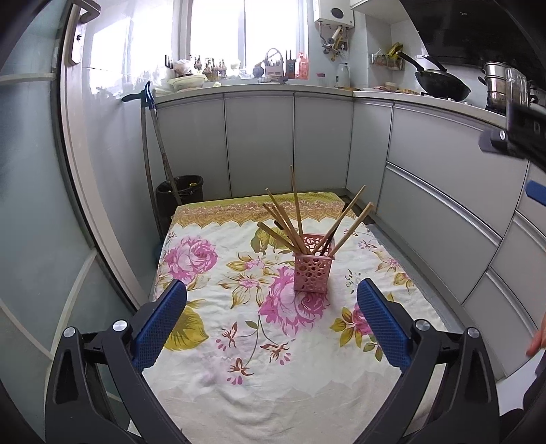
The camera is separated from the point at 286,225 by 0.345 m.
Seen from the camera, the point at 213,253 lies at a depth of 0.514 m.
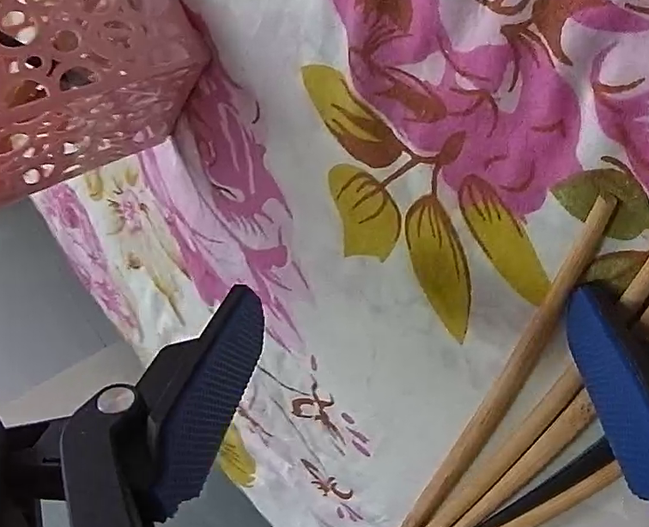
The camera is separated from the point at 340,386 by 0.214 m.
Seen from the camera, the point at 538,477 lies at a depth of 0.152 m.
